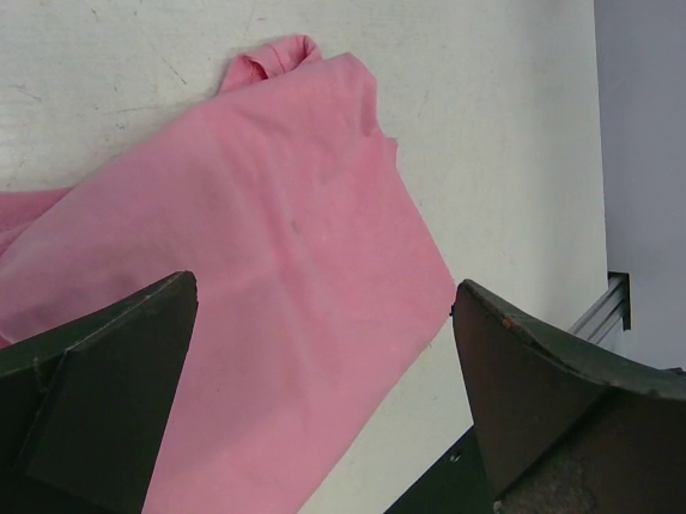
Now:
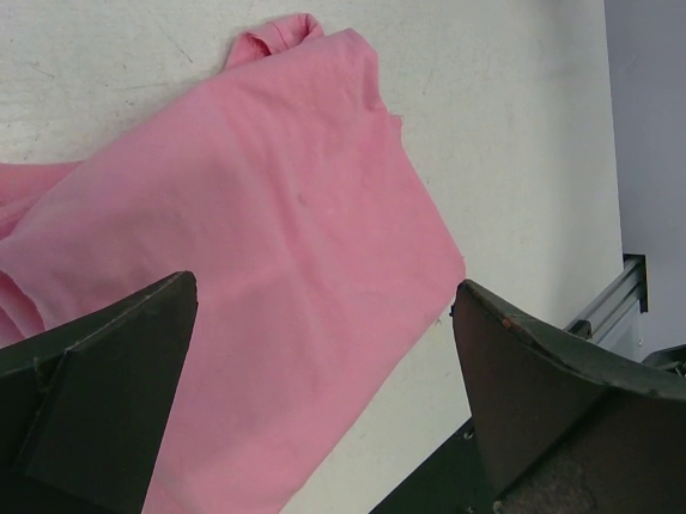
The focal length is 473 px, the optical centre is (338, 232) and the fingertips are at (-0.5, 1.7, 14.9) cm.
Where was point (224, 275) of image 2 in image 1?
[214, 301]
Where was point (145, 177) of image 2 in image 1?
[135, 207]
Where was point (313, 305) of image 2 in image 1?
[304, 334]
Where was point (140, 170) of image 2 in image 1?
[130, 199]
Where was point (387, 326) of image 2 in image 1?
[379, 356]
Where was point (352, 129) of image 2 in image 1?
[348, 155]
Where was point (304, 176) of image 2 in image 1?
[299, 202]
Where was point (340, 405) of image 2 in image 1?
[330, 439]
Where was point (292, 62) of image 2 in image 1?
[289, 87]
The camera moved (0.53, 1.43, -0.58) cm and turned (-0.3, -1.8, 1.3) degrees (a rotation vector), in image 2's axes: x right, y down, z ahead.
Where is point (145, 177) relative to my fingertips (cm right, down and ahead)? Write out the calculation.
Match in image 1: (135, 207)
Lens distortion: small
Corrected for the turn = (135, 207) rotated by (0.3, 1.8, -1.3) degrees = (152, 209)
Disparity in y = 209 - 177 = 32 px
Pixels from centre = 209 - 232 = -23 px
Depth = (focal length * move down - pixels from centre * move ahead) / disparity = (473 * 1.43 - (-23) * (-0.58)) / 32 = (676.39 - 13.34) / 32 = 663.05 / 32 = 20.7 cm
Right of the camera = (x - centre x) * depth / focal length = (145 - 338) * 20.7 / 473 = -8.4 cm
Down from the camera = (y - centre y) * depth / focal length = (177 - 232) * 20.7 / 473 = -2.4 cm
From the fingertips = (right, down, depth) - fingertips = (-8.4, -2.4, 20.7) - (-0.5, 1.7, 14.9) = (-7.9, -4.1, 5.8) cm
Between the fingers? no
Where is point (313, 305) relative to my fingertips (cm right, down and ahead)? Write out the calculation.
Match in image 1: (304, 334)
Lens distortion: small
Corrected for the turn = (304, 334) rotated by (0.3, 1.8, -1.3) degrees = (321, 332)
Disparity in y = 332 - 305 = 27 px
Pixels from centre = 332 - 232 = 100 px
Depth = (focal length * move down - pixels from centre * move ahead) / disparity = (473 * 1.43 - 100 * (-0.58)) / 27 = (676.39 - (-58)) / 27 = 734.39 / 27 = 27.2 cm
Right of the camera = (x - centre x) * depth / focal length = (313 - 338) * 27.2 / 473 = -1.4 cm
Down from the camera = (y - centre y) * depth / focal length = (305 - 232) * 27.2 / 473 = 4.2 cm
From the fingertips = (right, down, depth) - fingertips = (-1.4, 4.2, 27.2) - (-0.5, 1.7, 14.9) = (-0.9, 2.5, 12.3) cm
Between the fingers? no
